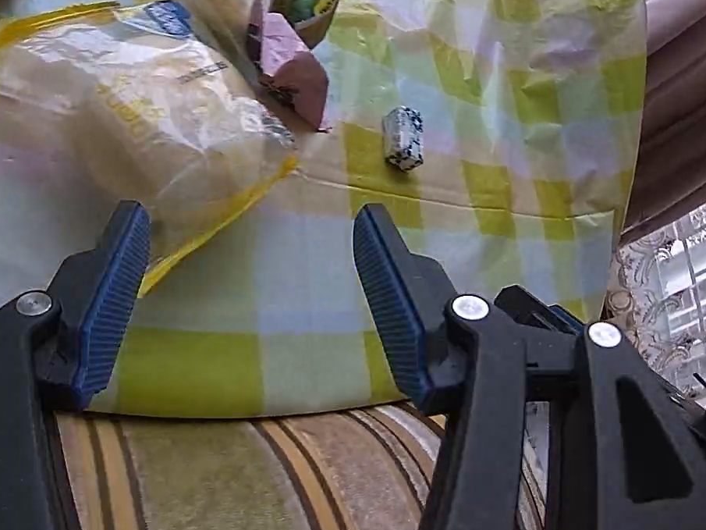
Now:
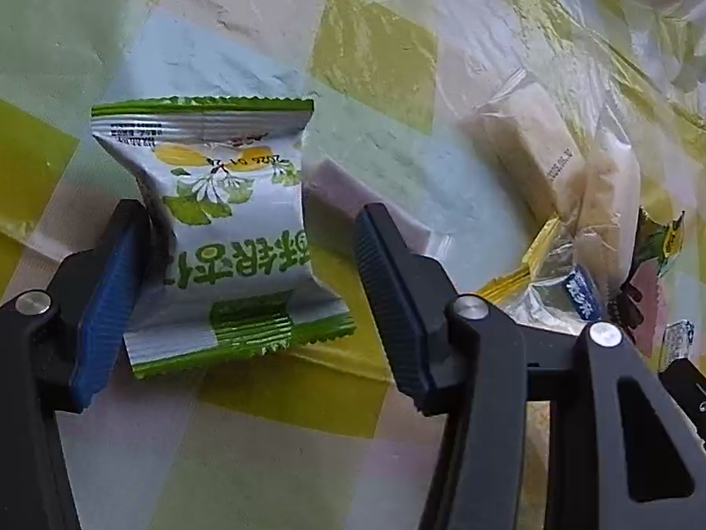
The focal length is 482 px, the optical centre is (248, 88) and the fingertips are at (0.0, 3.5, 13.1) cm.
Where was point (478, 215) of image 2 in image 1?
out of view
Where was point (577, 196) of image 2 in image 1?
out of view
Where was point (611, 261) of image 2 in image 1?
[220, 2]
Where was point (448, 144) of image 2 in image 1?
out of view
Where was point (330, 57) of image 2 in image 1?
out of view
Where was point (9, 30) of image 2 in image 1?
out of view
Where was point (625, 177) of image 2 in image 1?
out of view
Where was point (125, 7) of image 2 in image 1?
out of view
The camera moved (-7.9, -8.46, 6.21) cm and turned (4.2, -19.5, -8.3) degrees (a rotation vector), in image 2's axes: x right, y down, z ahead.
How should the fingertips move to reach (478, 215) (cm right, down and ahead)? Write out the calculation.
Match in image 1: out of view, so can't triangulate
Depth by eye ≈ 16.6 cm
Right of the camera ≈ 8.8 cm
Down from the camera ≈ 4.9 cm
Offset = (right, down, depth) − fingertips = (8.8, 4.9, 16.6) − (0.0, 3.5, 13.1) = (8.8, 1.4, 3.5) cm
Would the fingertips close on that exact spot? no
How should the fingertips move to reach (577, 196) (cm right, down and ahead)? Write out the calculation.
Match in image 1: out of view, so can't triangulate
Depth by eye ≈ 16.7 cm
Right of the camera ≈ 14.0 cm
Down from the camera ≈ 4.6 cm
Offset = (right, down, depth) − fingertips = (14.0, 4.6, 16.7) − (0.0, 3.5, 13.1) = (14.0, 1.1, 3.6) cm
Would the fingertips close on that exact spot? no
